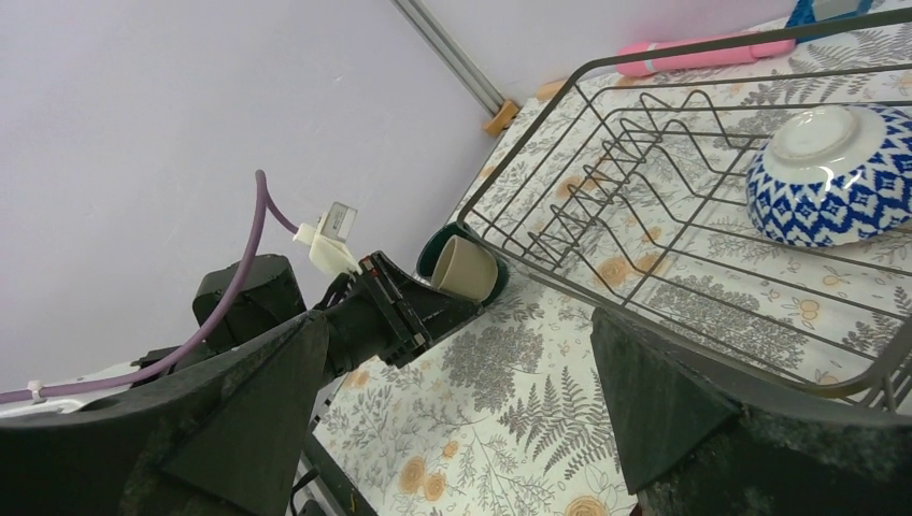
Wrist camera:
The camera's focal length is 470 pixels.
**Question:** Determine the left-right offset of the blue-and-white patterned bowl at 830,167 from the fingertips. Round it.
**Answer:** Right: 25 cm.

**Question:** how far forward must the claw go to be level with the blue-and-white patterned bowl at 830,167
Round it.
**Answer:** 16 cm.

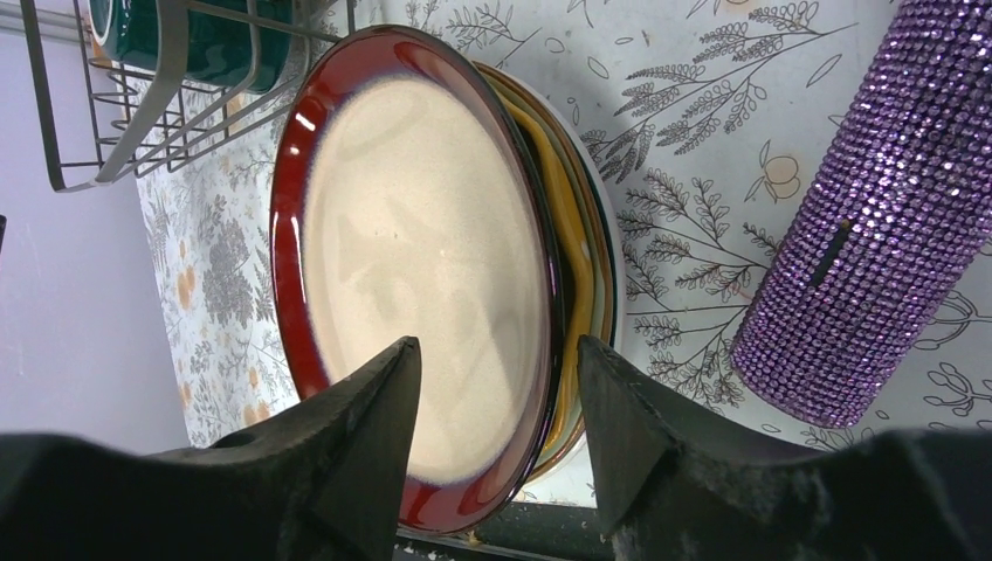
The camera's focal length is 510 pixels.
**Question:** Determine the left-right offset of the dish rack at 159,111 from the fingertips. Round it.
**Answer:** Left: 16 cm.

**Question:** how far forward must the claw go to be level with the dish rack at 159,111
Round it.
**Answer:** 13 cm.

